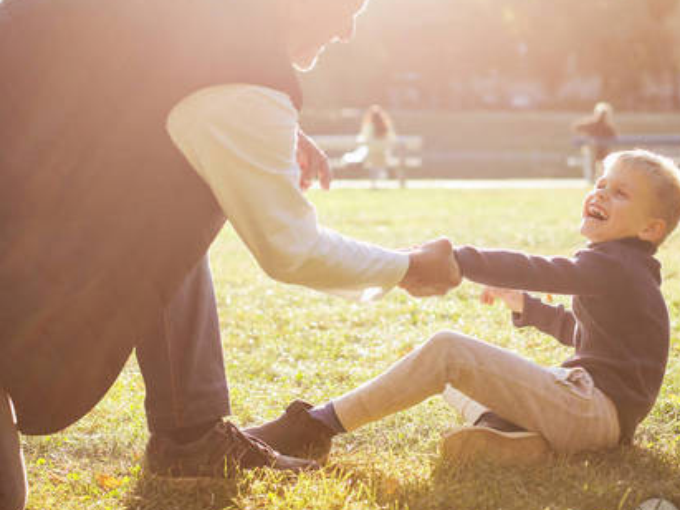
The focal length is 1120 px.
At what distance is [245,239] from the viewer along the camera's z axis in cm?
299

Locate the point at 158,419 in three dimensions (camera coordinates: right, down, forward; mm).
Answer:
(-559, 506, 3537)

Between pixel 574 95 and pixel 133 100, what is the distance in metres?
60.2

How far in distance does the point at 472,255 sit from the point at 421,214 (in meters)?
11.5

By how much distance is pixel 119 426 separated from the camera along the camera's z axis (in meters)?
4.30

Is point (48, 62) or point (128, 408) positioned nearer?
point (48, 62)

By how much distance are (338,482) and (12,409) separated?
3.09ft

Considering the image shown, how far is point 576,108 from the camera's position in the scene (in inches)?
2237

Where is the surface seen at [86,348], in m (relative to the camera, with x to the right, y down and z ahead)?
(-0.67, 0.25, 3.04)

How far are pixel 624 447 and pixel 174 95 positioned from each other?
6.14 ft

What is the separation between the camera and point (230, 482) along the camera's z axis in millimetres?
3387

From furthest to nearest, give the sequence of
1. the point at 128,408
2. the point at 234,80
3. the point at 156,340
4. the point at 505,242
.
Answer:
the point at 505,242 > the point at 128,408 > the point at 156,340 > the point at 234,80

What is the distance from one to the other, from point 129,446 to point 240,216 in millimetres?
1437

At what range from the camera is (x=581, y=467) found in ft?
11.2

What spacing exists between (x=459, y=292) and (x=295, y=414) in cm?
377

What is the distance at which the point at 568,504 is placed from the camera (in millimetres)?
3122

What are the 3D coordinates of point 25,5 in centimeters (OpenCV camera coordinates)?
(-82, -65, 296)

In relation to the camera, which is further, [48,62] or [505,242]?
[505,242]

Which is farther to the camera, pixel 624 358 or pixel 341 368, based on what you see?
pixel 341 368

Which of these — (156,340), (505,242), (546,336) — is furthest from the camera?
(505,242)

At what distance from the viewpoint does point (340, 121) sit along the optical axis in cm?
4242

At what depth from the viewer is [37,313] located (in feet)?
9.67

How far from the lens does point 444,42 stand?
52.8 meters
